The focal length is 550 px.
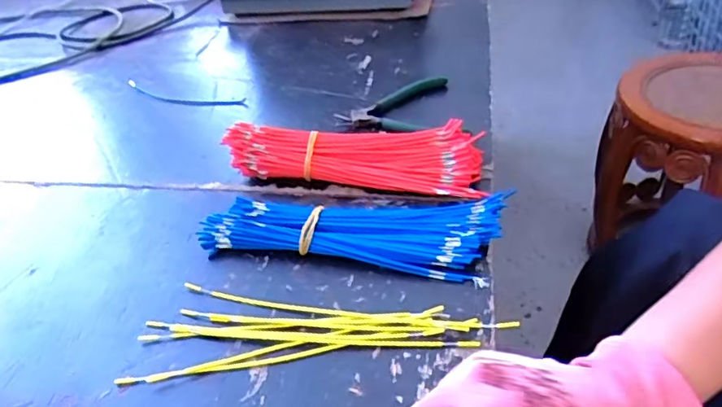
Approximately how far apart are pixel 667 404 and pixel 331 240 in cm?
27.4

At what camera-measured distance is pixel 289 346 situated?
40.1 cm

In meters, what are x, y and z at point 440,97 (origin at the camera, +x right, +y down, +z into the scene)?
(0.094, -0.126, 0.660)

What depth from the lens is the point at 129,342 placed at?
0.424m

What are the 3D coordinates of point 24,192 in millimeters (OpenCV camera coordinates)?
(-352, -11, 579)

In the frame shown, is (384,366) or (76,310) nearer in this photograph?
(384,366)

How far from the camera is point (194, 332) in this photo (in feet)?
1.386

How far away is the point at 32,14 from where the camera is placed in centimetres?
105.2

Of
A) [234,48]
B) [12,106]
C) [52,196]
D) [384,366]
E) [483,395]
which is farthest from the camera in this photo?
[234,48]

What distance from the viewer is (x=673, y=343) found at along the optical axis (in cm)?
27.3

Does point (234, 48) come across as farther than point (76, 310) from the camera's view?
Yes

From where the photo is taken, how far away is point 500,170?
4.256 feet

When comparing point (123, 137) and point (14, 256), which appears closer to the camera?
point (14, 256)

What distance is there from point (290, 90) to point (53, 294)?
37.1 centimetres

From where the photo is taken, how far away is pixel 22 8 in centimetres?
107.9

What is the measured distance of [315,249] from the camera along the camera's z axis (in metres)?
0.467

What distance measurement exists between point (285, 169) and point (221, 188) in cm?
7.1

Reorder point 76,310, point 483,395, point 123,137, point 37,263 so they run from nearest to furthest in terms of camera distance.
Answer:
point 483,395, point 76,310, point 37,263, point 123,137

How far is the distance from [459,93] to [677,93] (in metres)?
0.501

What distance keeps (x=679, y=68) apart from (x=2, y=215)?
106.9 centimetres

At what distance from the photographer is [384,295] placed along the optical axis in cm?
43.2

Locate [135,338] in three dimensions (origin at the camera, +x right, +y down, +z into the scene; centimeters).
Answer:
(-17.4, 10.4, 42.6)

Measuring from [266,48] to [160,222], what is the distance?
1.272 feet
